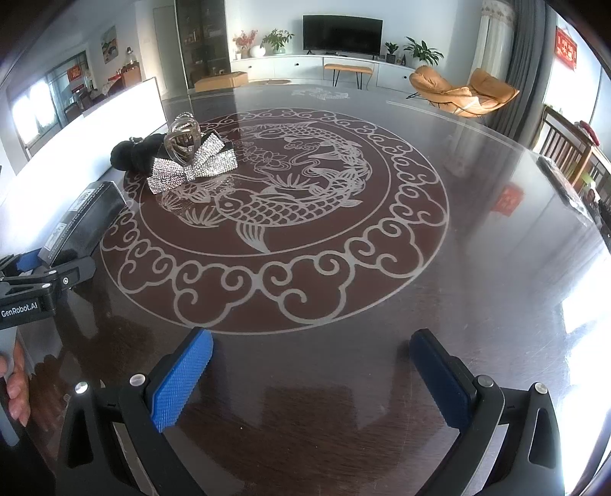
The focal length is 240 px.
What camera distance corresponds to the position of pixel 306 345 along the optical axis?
0.370ft

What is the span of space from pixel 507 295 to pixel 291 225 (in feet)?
0.552

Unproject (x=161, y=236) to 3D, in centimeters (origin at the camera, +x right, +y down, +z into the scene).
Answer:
(-11.4, -1.9, 15.5)

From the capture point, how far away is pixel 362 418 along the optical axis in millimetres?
91

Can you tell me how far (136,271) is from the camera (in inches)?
5.40

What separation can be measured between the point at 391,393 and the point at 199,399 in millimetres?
96

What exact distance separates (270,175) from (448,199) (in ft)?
0.534

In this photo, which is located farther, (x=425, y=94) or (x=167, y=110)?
(x=425, y=94)

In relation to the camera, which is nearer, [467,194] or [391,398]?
[391,398]

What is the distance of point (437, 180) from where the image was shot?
0.653 ft

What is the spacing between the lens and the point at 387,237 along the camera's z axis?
0.153 metres

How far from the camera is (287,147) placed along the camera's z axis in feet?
0.744

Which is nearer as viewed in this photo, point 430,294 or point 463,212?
point 430,294

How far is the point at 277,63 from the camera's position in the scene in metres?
2.106

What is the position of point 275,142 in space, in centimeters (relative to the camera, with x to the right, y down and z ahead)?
(-3.7, -13.2, 23.4)

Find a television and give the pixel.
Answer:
[342,33]

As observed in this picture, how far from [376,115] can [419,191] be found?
199 mm

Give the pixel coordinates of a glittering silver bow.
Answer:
(190,168)

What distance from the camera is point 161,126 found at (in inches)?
12.36
